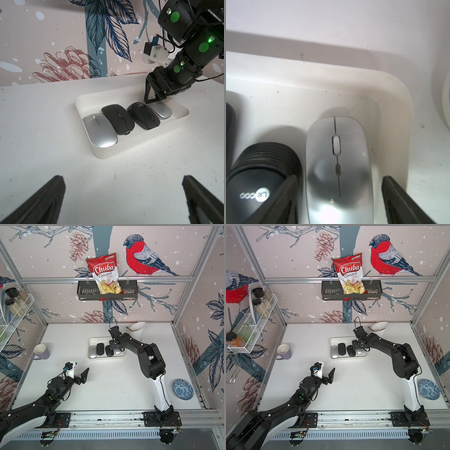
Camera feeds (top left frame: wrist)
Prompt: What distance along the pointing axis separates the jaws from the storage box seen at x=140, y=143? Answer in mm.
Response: 162 mm.

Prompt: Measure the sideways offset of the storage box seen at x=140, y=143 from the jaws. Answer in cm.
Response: Right: 3.8 cm.

